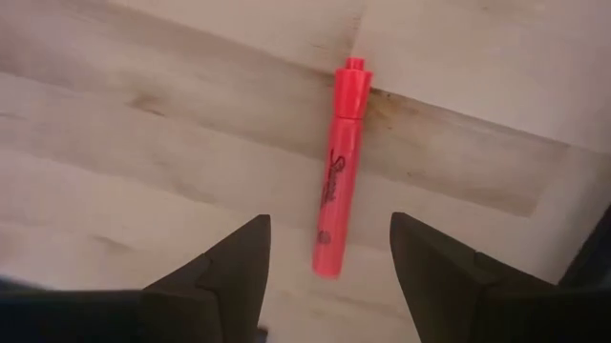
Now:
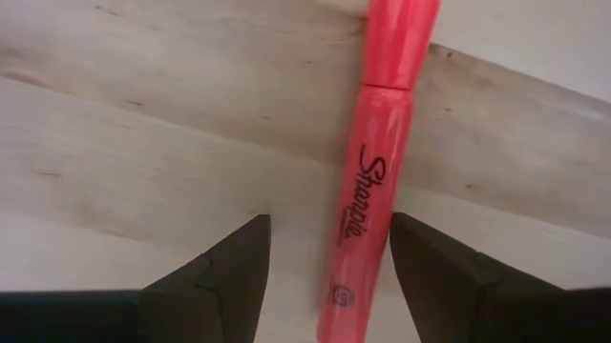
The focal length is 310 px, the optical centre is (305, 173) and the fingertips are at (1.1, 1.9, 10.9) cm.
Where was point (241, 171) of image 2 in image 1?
[261, 160]
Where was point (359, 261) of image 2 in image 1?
[333, 216]
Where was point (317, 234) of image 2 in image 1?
[307, 200]
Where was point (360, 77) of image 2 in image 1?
[333, 109]
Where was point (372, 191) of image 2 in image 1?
[337, 175]
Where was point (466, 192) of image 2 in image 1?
[407, 178]
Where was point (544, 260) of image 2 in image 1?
[466, 225]
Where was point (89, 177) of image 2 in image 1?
[179, 162]
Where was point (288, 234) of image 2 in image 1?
[289, 199]
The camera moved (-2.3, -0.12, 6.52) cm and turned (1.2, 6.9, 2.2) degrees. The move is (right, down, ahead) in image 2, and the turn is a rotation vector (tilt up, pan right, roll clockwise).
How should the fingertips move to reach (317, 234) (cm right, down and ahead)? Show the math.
In image 1: (307, 200)
Lens distortion: small
With the camera's turn undone = (307, 200) rotated by (-1.2, -6.9, -2.2) degrees = (271, 207)
Shift in x = 271 − 317 = -46 px
Pixels from centre = 271 − 305 = -34 px
Depth = (focal length × move right − pixels from centre × move ahead) / shift = (310 × (-2.3) − (-34) × 6.52) / (-46) = (-713 − (-221.68)) / (-46) = -491.32 / (-46) = 10.7 cm
Right of the camera = (x − centre x) × depth / focal length = (317 − 305) × 10.7 / 310 = 0.4 cm
Down from the camera = (y − centre y) × depth / focal length = (234 − 173) × 10.7 / 310 = 2.1 cm
Offset = (right, down, depth) − fingertips = (0.4, 2.1, 10.7) − (1.1, 1.9, 10.9) = (-0.7, 0.2, -0.2) cm
If I closed now, would that point be between the fingertips? yes
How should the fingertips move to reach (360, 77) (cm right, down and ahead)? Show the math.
In image 1: (333, 109)
Lens distortion: small
With the camera's turn undone = (333, 109) rotated by (-1.2, -6.9, -2.2) degrees = (293, 116)
Shift in x = 293 − 360 = -67 px
Pixels from centre = 293 − 305 = -12 px
Depth = (focal length × move right − pixels from centre × move ahead) / shift = (310 × (-2.3) − (-12) × 6.52) / (-67) = (-713 − (-78.24)) / (-67) = -634.76 / (-67) = 9.5 cm
Right of the camera = (x − centre x) × depth / focal length = (360 − 305) × 9.5 / 310 = 1.7 cm
Down from the camera = (y − centre y) × depth / focal length = (77 − 173) × 9.5 / 310 = -2.9 cm
Offset = (right, down, depth) − fingertips = (1.7, -2.9, 9.5) − (1.1, 1.9, 10.9) = (0.6, -4.8, -1.4) cm
If I closed now, would that point be between the fingertips? no
